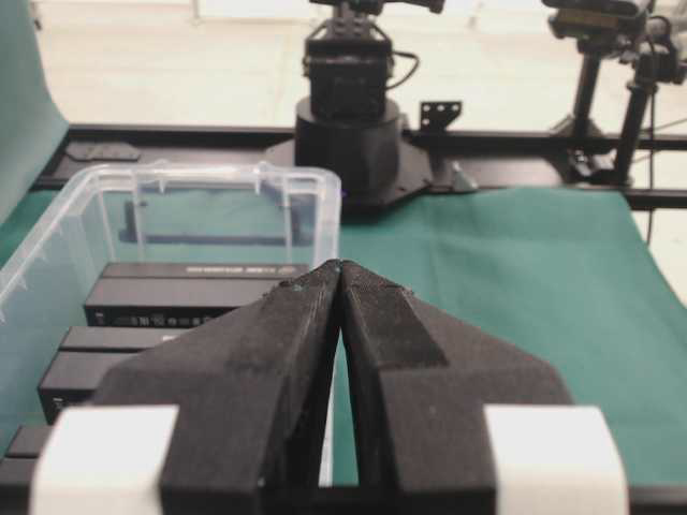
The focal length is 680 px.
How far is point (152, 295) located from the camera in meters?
0.454

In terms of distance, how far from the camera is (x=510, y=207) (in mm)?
786

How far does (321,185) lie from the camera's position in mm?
508

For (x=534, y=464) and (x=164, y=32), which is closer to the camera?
(x=534, y=464)

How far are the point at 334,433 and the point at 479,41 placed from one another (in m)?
3.163

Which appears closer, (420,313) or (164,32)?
(420,313)

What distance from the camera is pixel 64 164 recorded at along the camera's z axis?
845 millimetres

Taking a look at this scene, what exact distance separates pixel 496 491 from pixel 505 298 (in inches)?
24.05

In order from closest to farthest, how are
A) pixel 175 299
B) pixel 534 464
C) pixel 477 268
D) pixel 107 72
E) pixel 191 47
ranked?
1. pixel 534 464
2. pixel 175 299
3. pixel 477 268
4. pixel 107 72
5. pixel 191 47

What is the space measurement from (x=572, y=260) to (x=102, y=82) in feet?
8.146

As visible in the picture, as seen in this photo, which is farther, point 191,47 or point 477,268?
point 191,47

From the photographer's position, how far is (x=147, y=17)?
11.368 feet

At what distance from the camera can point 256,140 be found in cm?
90.1

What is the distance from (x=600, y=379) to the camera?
22.23 inches

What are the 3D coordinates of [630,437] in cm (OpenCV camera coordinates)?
(21.0, 14.5, 51.0)

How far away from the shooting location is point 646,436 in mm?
511

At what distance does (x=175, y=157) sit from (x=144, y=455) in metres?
0.837

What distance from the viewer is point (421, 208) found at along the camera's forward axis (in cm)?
79.2

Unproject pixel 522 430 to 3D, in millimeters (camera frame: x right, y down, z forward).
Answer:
(19, 20, 74)

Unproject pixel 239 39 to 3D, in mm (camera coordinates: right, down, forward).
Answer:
(-509, -979, 3335)

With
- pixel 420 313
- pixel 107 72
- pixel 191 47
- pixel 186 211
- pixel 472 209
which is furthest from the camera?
pixel 191 47

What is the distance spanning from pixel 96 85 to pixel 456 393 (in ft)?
9.566

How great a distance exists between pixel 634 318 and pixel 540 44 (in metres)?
2.974
